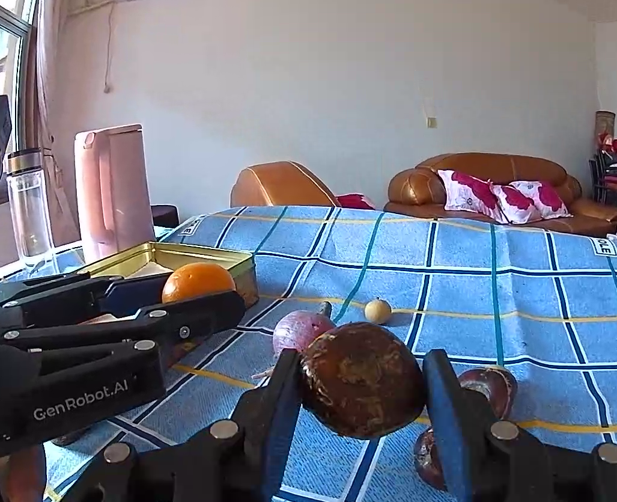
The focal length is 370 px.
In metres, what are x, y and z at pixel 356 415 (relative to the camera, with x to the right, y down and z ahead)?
(0.013, 0.047, 0.098)

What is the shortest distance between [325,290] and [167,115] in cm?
240.0

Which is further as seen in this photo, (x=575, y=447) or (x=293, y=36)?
(x=293, y=36)

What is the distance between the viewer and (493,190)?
238.0cm

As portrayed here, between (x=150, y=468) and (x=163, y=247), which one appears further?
(x=163, y=247)

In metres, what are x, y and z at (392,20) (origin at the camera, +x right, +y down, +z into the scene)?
(0.605, -1.850, 2.482)

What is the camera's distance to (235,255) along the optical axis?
42.2 centimetres

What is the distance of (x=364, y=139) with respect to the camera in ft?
8.897

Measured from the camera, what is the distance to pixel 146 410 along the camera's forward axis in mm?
230

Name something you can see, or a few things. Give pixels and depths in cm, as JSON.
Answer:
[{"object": "brown mottled fruit", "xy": [362, 379], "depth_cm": 10.3}]

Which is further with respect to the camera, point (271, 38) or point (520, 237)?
point (271, 38)

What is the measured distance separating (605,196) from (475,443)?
13.339ft

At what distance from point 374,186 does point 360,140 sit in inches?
14.92

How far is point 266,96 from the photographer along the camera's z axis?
2.468 metres

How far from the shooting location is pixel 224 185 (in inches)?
101.46

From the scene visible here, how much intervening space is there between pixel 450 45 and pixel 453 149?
0.937 meters

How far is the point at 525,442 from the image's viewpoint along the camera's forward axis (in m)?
0.061

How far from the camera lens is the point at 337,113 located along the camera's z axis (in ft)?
8.584
